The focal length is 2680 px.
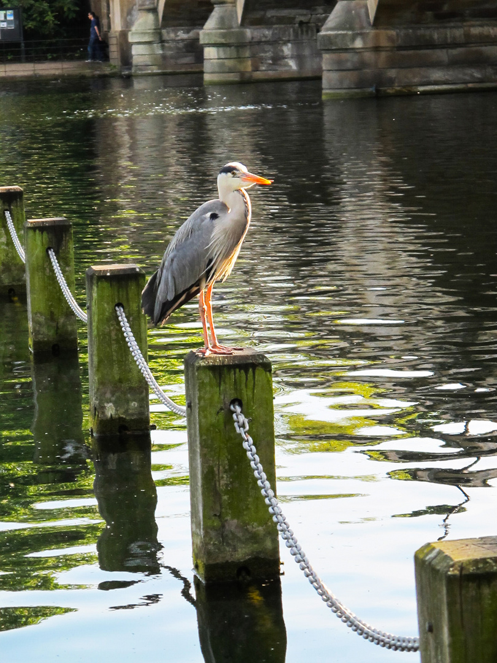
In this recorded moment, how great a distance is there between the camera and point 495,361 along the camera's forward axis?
16125 mm

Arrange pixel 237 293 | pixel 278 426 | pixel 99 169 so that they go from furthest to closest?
pixel 99 169
pixel 237 293
pixel 278 426

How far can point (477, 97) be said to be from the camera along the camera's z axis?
6184 centimetres

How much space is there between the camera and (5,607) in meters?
9.62

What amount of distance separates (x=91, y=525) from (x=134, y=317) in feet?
6.75

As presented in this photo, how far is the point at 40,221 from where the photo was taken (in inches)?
661

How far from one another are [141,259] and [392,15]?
41913mm

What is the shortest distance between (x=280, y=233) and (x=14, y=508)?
16289 millimetres

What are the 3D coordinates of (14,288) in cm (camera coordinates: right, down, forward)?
(-189, -34, 2164)

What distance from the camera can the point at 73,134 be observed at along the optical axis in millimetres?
55187

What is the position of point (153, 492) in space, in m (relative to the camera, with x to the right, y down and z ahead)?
(-0.43, 0.73, 12.11)

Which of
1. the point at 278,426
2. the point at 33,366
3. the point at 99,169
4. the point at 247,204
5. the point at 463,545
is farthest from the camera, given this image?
the point at 99,169

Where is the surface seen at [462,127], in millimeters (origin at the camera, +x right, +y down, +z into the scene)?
(3745, -3552, 46719)

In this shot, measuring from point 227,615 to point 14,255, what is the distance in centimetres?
1193

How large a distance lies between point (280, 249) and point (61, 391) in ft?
32.4

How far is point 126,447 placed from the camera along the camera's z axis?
1334cm

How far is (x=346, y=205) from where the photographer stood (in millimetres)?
31328

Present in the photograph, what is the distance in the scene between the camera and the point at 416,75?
218 ft

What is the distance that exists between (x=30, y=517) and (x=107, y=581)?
1.46m

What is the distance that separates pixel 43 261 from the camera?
54.7 feet

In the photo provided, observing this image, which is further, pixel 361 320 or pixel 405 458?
pixel 361 320

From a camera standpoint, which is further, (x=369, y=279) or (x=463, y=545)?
(x=369, y=279)

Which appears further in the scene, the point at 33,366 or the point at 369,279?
the point at 369,279
